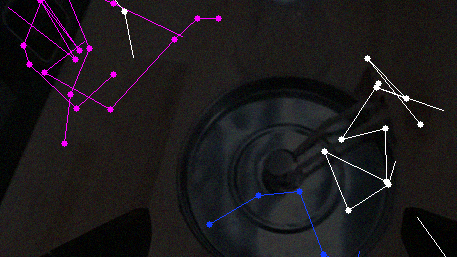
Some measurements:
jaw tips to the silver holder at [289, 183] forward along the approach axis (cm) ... 1.4
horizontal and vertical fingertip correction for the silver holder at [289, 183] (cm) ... 0.3 to the right, 0.7 up
